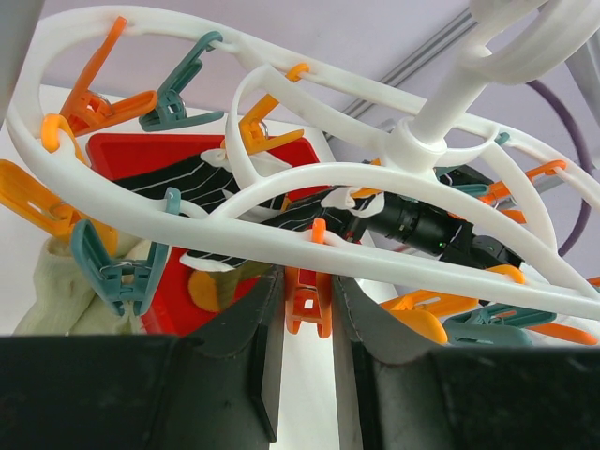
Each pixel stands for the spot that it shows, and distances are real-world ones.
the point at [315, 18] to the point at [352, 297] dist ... 613 mm.
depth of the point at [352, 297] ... 103 mm.
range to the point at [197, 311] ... 508 mm.
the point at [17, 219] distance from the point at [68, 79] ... 228 mm.
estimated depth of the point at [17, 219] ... 406 mm.
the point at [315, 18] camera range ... 598 mm.
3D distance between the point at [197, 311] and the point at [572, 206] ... 669 mm.
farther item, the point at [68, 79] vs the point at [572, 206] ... The point at [572, 206].
